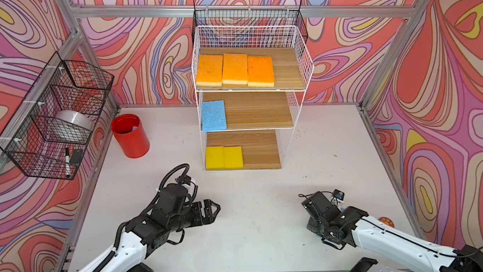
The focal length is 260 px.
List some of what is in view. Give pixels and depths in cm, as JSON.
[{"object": "red plastic cup", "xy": [134, 143], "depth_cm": 103.2}]
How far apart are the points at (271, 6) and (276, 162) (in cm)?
57.8
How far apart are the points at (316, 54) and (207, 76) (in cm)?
61.0
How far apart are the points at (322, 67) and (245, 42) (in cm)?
36.1
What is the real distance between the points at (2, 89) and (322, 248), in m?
1.001
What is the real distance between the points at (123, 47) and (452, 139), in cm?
117.6
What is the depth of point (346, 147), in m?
1.103
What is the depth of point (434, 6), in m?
0.875
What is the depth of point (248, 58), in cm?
75.6
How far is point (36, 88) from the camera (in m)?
0.749
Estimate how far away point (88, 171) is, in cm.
104.2
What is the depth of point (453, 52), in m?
0.788
